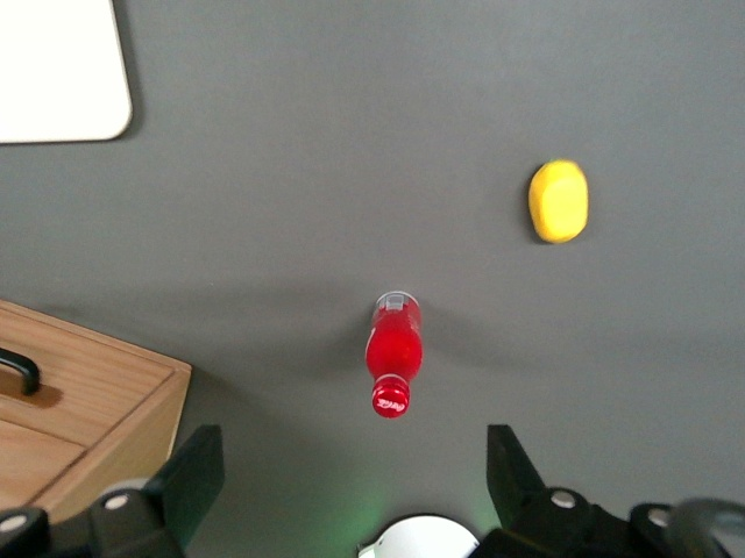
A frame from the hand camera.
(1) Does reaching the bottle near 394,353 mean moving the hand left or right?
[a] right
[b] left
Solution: [a]
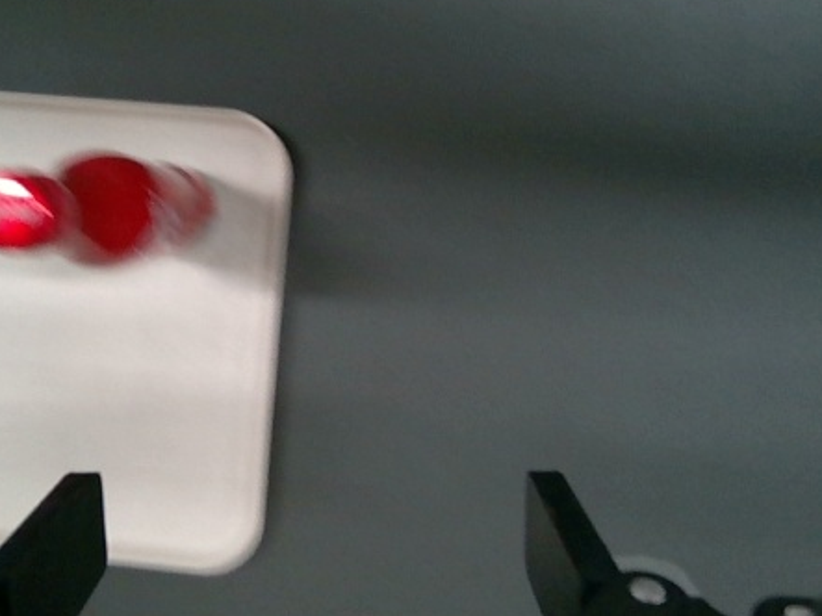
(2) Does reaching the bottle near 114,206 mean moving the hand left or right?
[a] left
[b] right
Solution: [a]
